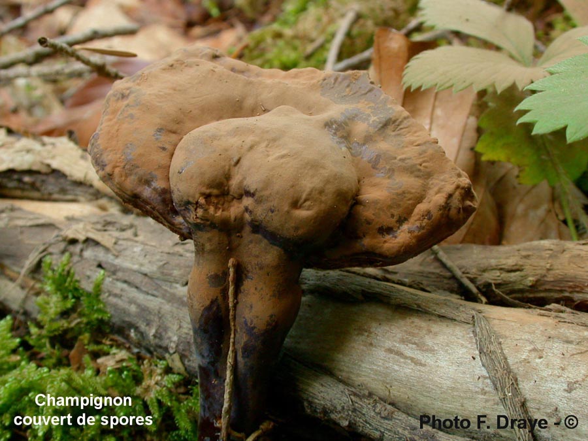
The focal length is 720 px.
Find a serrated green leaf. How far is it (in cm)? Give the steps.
Position in the image: (466, 69)
Edges: (405, 68), (546, 73)
Apparent size = √((546 − 405)² + (73 − 68)²) = 141 px
Real size ≈ 3.6 cm
Depth = focal length × real size ÷ apparent size = 720 × 3.6 ÷ 141 = 18.4 cm
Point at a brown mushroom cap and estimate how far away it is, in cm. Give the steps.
Position in the image: (280, 159)
Edges: (102, 117), (473, 206)
Apparent size = √((473 − 102)² + (206 − 117)²) = 382 px
Real size ≈ 8.2 cm
Depth = focal length × real size ÷ apparent size = 720 × 8.2 ÷ 382 = 15.5 cm
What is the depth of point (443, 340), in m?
0.160
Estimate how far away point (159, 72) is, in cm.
16.6
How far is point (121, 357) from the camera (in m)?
0.189
